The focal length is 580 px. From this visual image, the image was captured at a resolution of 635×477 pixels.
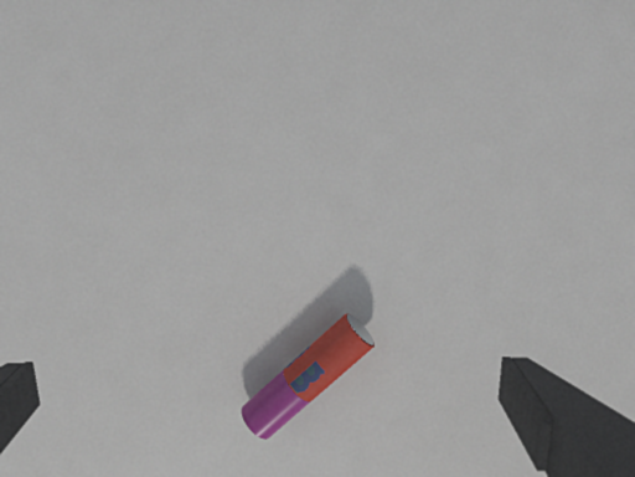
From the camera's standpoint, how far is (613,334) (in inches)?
7.95

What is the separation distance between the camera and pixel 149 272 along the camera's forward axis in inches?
7.46

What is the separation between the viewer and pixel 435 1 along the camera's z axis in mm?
167

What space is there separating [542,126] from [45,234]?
0.160 meters

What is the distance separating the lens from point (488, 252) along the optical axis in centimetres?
19.1

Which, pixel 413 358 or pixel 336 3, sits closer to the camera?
pixel 336 3

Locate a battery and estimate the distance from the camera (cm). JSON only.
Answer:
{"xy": [306, 377], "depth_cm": 18.8}

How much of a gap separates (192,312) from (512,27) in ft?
0.440

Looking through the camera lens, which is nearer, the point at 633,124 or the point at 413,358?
the point at 633,124

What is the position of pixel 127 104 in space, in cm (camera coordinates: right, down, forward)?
(-5.7, -4.0, 17.3)

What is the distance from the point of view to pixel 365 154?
0.180 meters

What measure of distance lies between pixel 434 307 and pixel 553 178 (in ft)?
0.186

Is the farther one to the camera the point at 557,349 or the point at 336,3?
the point at 557,349

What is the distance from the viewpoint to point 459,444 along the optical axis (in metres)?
0.214

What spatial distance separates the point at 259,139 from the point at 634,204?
12.3 cm

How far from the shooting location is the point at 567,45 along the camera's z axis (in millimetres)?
172

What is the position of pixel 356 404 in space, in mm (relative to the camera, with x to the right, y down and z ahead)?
(14, 59, 208)

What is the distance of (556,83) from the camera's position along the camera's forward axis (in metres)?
0.175
